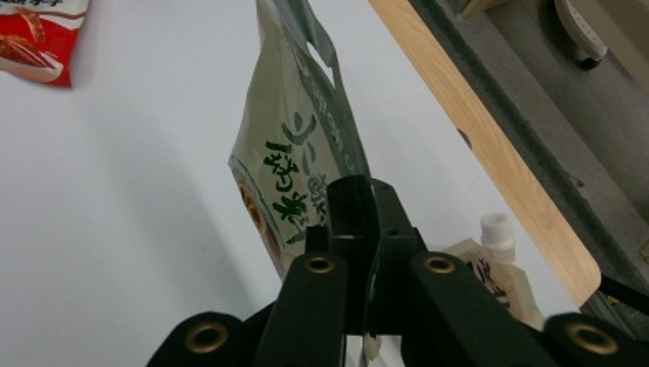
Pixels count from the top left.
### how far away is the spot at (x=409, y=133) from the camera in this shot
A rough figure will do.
43 centimeters

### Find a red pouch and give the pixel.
(x=25, y=27)

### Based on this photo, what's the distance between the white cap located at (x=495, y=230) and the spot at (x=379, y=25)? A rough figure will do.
35 centimeters

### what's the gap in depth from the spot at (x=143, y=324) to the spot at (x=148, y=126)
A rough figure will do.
6 centimeters

